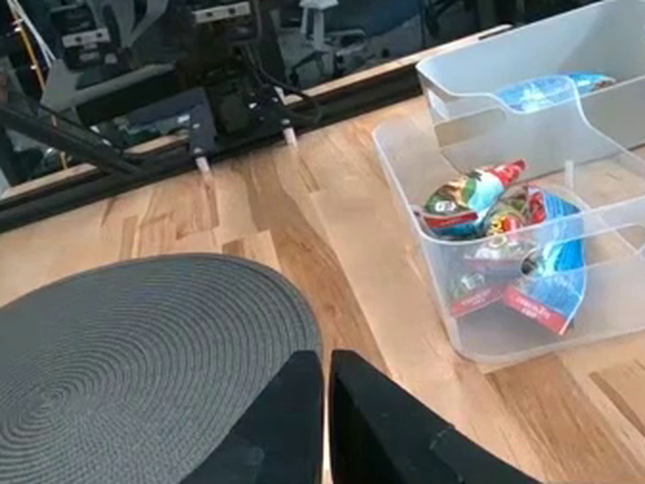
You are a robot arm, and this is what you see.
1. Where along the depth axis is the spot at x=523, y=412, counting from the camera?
12.0 in.
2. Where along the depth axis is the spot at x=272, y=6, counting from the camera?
43.4 in.
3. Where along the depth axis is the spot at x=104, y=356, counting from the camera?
16.9 in.
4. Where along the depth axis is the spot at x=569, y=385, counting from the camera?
12.3 in.
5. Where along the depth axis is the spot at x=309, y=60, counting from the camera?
133.1 in.
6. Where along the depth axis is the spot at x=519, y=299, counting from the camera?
12.7 in.
